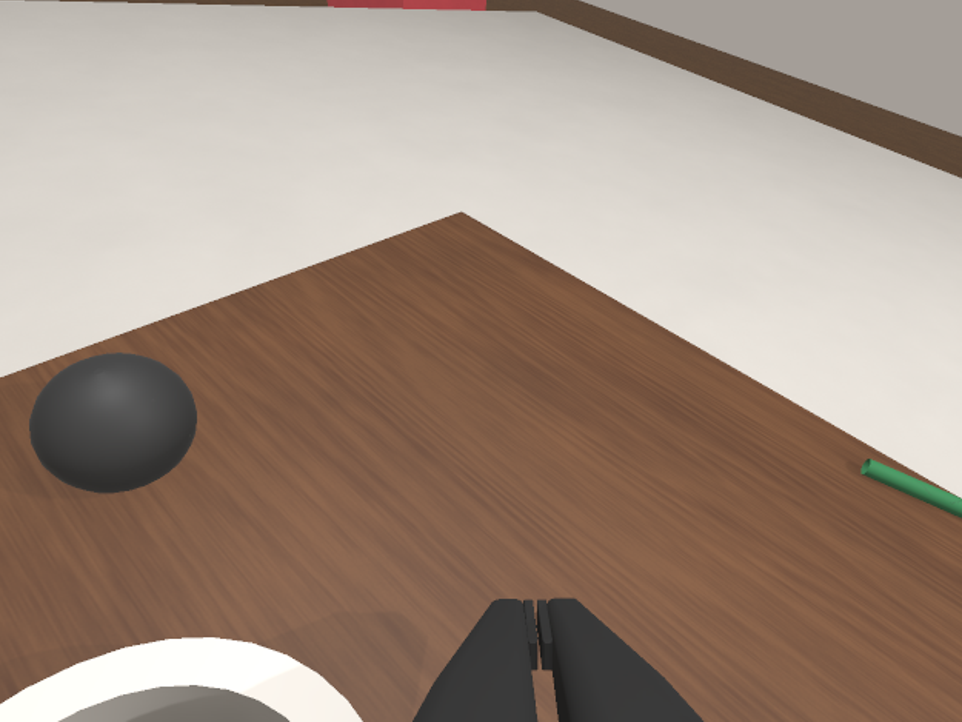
The gripper is lined up with the ball once it moves 10.7 centimeters left and 3.7 centimeters up.
Relative to the end effector, the spot at pixel (827, 357) falls on the right.
The gap between the jaw tips and the spot at pixel (871, 405) is about 21.2 centimeters.
Compared with the fingertips, the spot at pixel (622, 587) sits off to the side by 3.0 centimeters right.
The fingertips would come level with the ball after a forward move of 2.8 centimeters.
To point right at the spot at pixel (827, 357), the image-frame shift for the gripper is up.
